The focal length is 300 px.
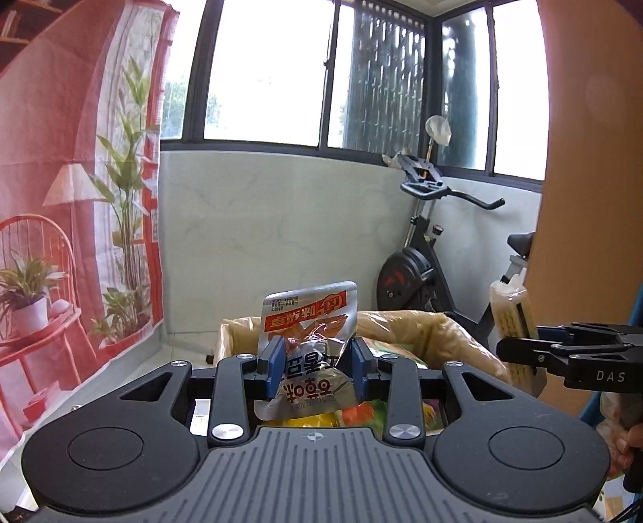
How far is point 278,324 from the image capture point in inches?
5.88

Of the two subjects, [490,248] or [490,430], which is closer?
[490,430]

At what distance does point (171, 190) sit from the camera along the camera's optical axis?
4.320 feet

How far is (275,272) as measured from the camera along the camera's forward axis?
162.0 cm

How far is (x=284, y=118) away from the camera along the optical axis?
1.51 m

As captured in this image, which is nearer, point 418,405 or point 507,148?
point 418,405

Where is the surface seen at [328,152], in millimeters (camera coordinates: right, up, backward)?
(46, 680, -1605)

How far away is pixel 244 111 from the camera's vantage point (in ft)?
4.70

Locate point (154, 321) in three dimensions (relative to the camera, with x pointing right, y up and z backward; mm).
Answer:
(-748, -224, -1179)

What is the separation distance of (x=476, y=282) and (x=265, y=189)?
115.5cm

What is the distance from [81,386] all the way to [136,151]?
899 millimetres

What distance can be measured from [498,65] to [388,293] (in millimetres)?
1476

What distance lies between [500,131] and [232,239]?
5.037ft

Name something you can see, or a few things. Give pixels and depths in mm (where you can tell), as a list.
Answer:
- orange-brown panel (594,160)
- cardboard box (454,334): 349 mm
- exercise bike (422,257): 1378 mm
- cracker pack (512,317)

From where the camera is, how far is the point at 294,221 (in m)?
1.56

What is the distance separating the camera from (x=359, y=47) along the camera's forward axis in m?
1.49

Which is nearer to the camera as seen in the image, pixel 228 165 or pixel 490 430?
pixel 490 430

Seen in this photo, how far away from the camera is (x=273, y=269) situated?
160.9cm
